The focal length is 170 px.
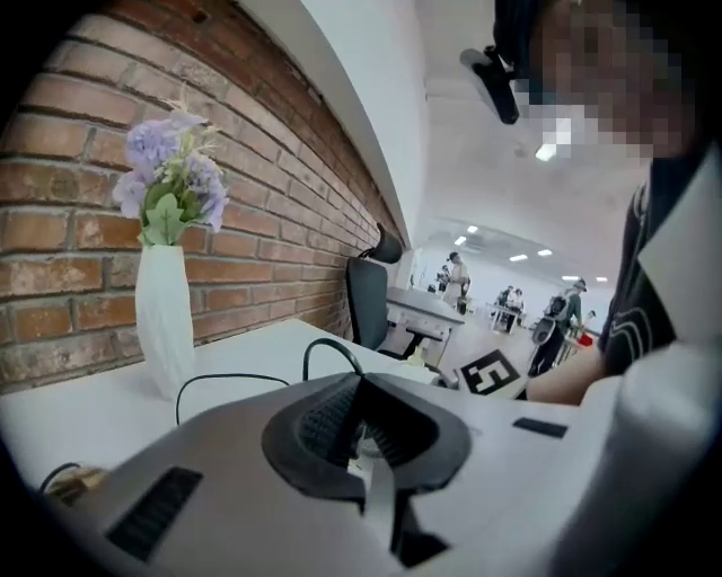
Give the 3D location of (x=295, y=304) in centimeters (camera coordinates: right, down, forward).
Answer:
(-22.9, 5.2, 56.7)

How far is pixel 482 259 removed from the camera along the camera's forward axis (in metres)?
3.800

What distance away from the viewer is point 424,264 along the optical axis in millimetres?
4106

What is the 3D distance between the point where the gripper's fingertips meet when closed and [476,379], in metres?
0.123

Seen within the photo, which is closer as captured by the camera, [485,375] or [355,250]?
[485,375]

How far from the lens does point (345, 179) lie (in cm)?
64.1

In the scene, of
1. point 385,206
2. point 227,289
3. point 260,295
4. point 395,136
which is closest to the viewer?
point 227,289

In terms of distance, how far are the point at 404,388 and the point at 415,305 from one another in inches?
53.71

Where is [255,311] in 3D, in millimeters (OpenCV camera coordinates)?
(-282, 58, 412)

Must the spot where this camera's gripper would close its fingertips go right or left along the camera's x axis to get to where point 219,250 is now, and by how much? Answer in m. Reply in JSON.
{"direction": "left", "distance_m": 0.295}

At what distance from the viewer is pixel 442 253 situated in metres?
4.007

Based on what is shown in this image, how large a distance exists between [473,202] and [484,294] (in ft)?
8.376

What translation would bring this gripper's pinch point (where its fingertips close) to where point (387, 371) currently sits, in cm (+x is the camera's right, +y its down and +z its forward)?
(5.5, 14.2, 27.2)

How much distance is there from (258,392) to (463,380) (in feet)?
0.976

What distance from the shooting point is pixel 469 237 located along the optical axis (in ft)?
12.562

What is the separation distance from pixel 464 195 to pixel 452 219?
0.466 meters

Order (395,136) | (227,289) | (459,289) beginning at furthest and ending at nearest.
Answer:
1. (459,289)
2. (395,136)
3. (227,289)

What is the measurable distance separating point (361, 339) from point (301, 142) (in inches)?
30.03

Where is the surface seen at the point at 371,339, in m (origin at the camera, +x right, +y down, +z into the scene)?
(0.054, 0.258, 0.857)

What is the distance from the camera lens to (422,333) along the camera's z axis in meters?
1.058

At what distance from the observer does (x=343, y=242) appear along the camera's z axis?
779 millimetres

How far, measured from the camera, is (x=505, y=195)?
2127 mm

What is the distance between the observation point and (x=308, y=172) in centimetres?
44.5

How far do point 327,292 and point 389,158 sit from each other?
0.675 meters

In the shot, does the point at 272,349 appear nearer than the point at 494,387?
No

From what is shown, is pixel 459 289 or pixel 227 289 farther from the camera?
pixel 459 289

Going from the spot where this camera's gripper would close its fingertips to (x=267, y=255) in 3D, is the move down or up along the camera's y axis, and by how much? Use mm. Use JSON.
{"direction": "up", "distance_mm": 144}
